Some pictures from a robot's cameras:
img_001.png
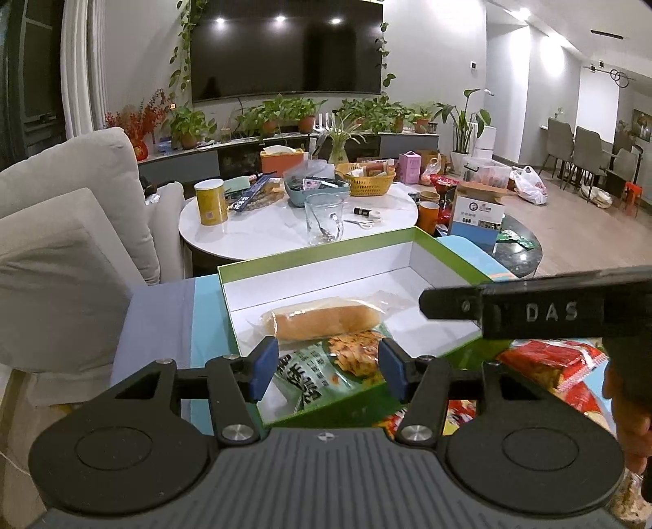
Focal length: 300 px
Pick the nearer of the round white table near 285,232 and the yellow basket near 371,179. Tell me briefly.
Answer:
That's the round white table.
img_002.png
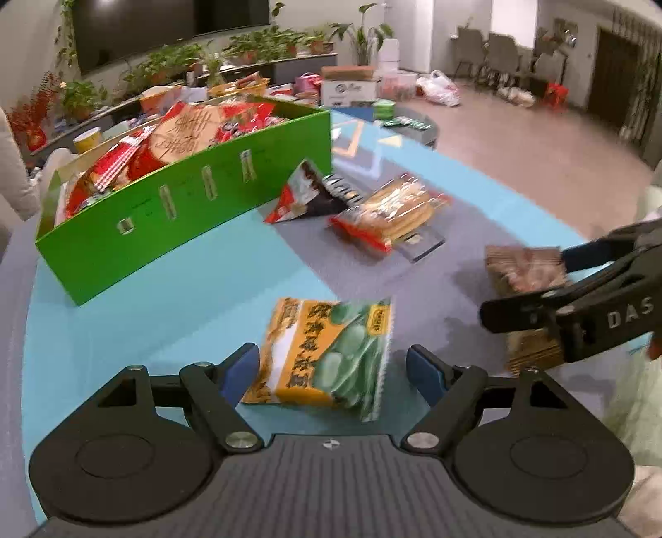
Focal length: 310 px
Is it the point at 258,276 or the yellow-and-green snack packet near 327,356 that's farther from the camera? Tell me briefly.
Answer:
It's the point at 258,276.
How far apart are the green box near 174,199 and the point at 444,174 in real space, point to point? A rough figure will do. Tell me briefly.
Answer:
That's roughly 0.3m.
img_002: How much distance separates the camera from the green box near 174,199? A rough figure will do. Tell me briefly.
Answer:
Maybe 0.2m.
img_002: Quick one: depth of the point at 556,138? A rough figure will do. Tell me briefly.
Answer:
2.1m.
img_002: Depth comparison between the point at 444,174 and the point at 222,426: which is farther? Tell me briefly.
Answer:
The point at 444,174 is further away.
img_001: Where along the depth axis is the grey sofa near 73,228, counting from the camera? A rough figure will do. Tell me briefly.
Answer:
I'd say 0.3m.
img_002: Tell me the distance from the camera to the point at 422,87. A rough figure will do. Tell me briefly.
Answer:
Around 2.4m.
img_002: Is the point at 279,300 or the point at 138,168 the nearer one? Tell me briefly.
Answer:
The point at 279,300 is in front.
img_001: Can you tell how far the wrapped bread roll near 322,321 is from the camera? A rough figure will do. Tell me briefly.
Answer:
About 0.3m.
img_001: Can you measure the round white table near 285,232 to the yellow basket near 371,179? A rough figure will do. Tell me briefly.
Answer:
roughly 0.4m
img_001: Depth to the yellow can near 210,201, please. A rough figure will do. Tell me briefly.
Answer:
About 0.8m.
